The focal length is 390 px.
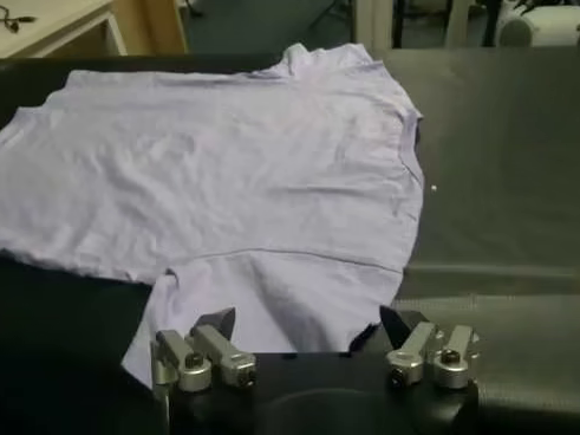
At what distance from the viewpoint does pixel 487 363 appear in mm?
241

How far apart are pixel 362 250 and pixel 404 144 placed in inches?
6.36

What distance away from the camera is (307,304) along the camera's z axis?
267 mm

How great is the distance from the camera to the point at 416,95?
505mm

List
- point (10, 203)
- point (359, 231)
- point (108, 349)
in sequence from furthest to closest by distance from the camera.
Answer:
1. point (10, 203)
2. point (359, 231)
3. point (108, 349)

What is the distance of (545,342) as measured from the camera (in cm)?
24.7

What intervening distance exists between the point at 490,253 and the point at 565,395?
11.1cm

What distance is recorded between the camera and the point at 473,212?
1.112ft

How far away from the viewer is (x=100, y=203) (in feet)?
1.265

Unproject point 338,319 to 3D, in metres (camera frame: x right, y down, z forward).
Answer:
(0.032, 0.068, 0.259)

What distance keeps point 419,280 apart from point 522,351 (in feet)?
0.259

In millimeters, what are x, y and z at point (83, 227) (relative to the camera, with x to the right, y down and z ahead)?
(-193, 9, 361)

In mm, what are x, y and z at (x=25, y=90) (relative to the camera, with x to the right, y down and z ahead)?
(-443, -212, 650)

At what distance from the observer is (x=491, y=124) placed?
43.6 cm

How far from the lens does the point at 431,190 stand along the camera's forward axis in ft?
1.198

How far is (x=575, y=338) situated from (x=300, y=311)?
0.178 m

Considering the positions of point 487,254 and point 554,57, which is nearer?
point 487,254

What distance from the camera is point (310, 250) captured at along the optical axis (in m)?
0.318

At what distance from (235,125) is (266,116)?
4.1 cm

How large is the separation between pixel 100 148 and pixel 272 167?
22.0cm

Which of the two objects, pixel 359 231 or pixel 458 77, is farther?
pixel 458 77

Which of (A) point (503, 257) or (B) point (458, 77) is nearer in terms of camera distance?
(A) point (503, 257)

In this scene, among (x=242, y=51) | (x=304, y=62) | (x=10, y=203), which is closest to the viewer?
(x=10, y=203)
